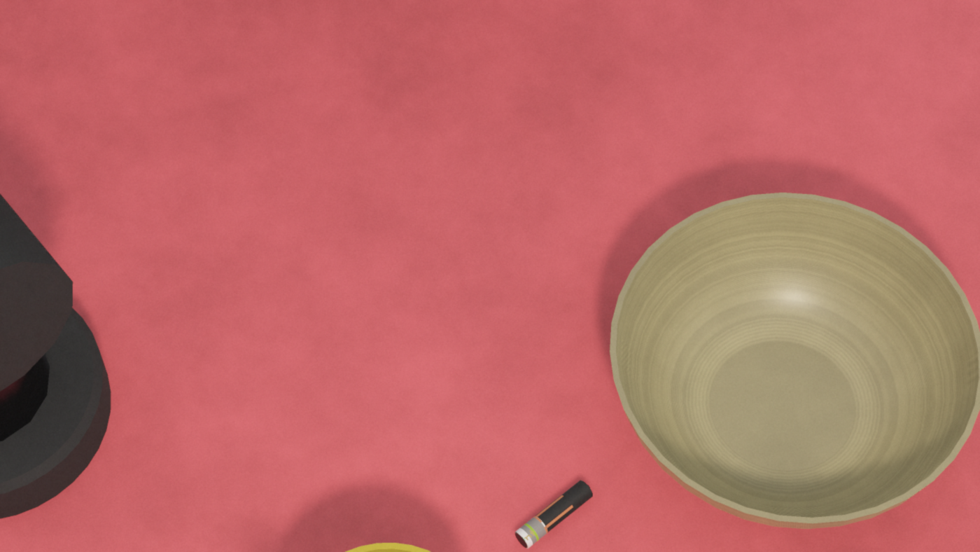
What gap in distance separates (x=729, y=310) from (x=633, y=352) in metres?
0.069

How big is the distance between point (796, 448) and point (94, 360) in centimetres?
36.1

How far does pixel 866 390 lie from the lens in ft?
3.554

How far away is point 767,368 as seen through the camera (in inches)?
42.97

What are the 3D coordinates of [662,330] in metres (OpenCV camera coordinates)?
(0.089, 0.028, 1.081)

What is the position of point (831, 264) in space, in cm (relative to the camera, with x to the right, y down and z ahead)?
(17.9, -0.6, 109.4)

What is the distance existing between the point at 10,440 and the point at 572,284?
0.306 m

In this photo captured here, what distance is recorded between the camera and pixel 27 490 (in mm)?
1034

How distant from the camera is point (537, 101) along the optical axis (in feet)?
3.878

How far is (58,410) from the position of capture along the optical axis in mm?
1045

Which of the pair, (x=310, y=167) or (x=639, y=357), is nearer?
(x=639, y=357)

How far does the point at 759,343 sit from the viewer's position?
1.099m

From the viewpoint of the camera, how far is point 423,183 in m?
1.154

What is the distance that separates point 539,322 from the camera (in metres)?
1.110

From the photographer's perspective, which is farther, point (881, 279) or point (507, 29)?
point (507, 29)

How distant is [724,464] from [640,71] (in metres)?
0.253

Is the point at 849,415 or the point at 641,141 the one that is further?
the point at 641,141
